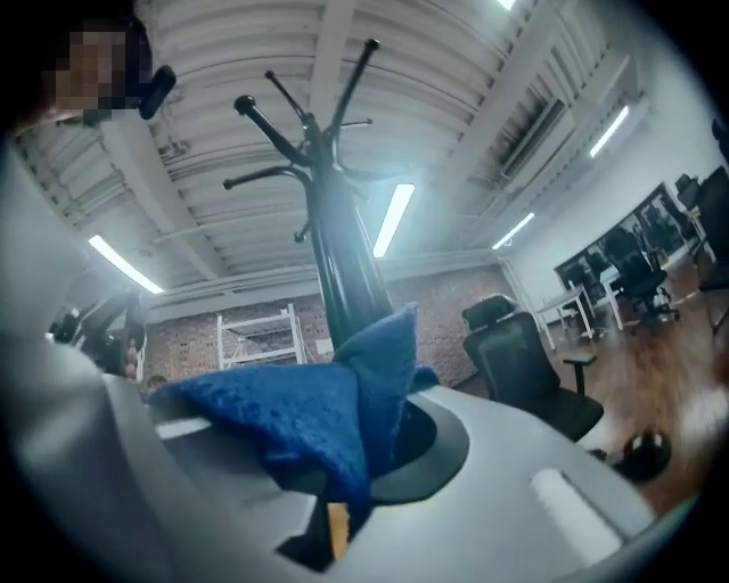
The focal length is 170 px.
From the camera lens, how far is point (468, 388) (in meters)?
2.445

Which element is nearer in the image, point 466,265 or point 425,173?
point 425,173

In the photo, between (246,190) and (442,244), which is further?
(442,244)

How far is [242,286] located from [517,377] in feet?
11.021

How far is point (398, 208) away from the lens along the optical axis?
1.671 meters

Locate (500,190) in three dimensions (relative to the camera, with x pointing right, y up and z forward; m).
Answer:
(2.202, 1.604, 2.229)

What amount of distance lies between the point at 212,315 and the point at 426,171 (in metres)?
3.916

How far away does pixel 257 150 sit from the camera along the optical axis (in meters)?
1.199

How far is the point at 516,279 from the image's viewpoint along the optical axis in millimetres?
3745

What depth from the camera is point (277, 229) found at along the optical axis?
2.161m

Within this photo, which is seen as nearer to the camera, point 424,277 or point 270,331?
point 270,331

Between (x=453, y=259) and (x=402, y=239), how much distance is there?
1420mm

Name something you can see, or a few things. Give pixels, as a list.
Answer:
- cloth [309,417]
- pole [342,263]

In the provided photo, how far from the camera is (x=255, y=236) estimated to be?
2125 millimetres

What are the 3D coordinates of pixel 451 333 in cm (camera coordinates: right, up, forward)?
(161.0, -89.8, 308.8)

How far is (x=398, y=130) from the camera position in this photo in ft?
4.560

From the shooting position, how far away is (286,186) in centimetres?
165.8

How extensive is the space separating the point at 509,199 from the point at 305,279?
381.8 cm
